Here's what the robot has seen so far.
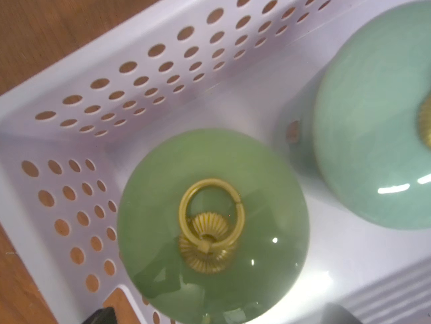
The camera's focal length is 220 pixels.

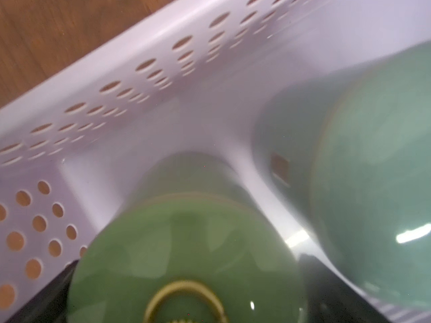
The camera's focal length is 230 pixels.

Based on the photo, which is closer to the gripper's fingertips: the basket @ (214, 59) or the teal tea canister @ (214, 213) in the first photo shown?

The teal tea canister

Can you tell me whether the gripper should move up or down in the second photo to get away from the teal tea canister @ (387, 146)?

Down

